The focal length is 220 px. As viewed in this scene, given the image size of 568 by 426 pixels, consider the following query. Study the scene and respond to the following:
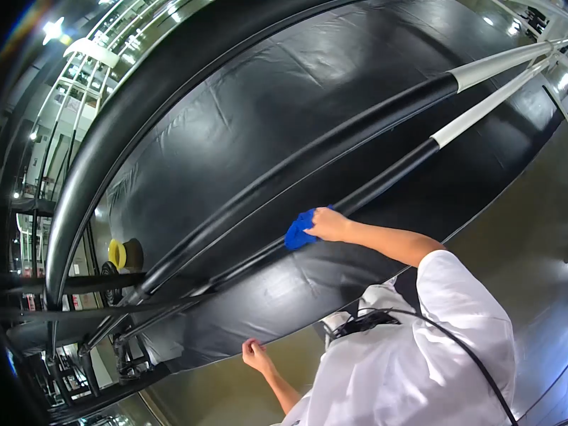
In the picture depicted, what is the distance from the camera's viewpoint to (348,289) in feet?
3.289

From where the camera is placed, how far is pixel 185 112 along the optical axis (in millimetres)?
1527

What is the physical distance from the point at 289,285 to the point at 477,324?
1.006 meters

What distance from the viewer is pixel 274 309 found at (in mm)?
1101

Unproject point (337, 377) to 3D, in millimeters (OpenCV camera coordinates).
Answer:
(82, 283, 290)

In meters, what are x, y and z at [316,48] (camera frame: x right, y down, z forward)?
(0.194, -1.277, 1.320)

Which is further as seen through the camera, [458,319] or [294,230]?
[294,230]

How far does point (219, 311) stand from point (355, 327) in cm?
90.3

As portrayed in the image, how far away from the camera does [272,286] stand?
1.138m

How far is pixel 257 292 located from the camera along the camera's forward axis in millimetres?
1153

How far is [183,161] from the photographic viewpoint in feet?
4.650

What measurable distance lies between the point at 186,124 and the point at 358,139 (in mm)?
1547

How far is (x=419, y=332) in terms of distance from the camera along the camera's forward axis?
9.17 inches

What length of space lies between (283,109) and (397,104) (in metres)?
0.990

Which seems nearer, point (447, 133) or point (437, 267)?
point (437, 267)

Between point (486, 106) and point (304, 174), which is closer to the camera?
point (304, 174)

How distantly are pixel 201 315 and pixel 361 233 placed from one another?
114.6cm

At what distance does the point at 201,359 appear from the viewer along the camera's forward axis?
1254 millimetres

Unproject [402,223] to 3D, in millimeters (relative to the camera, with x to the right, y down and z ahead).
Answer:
(999, 86, 1656)

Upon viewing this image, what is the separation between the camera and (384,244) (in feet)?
1.590

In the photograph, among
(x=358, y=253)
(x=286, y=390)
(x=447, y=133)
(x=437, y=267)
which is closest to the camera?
(x=437, y=267)

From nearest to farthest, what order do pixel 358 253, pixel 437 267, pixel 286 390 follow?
pixel 437 267 → pixel 286 390 → pixel 358 253

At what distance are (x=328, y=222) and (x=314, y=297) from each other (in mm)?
623
